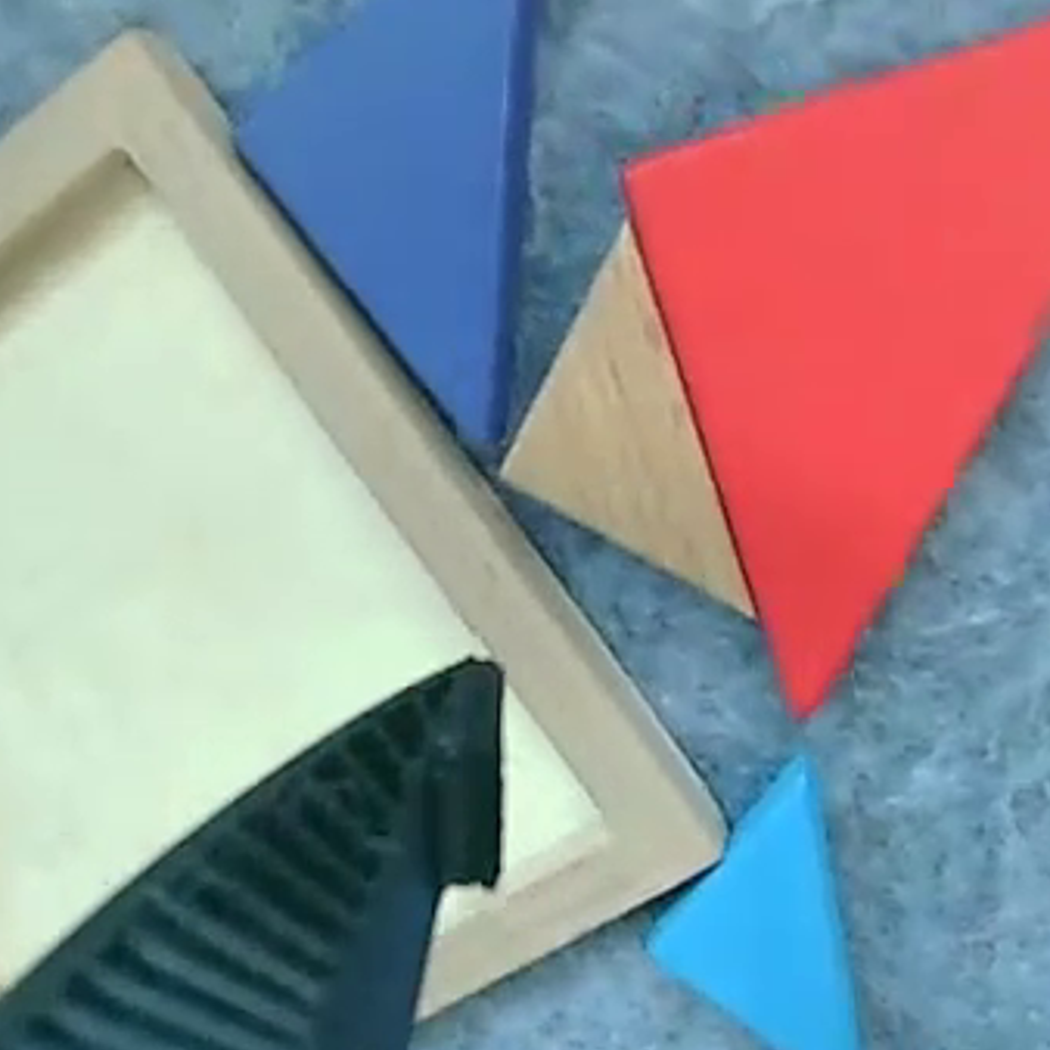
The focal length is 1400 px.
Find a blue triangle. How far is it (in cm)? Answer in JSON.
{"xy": [386, 141], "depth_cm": 16.0}
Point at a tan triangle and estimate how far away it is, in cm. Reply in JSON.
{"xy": [607, 445], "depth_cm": 16.3}
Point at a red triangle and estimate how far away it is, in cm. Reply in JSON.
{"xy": [871, 250], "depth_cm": 15.0}
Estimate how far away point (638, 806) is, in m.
0.175
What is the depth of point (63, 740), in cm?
20.0
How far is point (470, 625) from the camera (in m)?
0.174
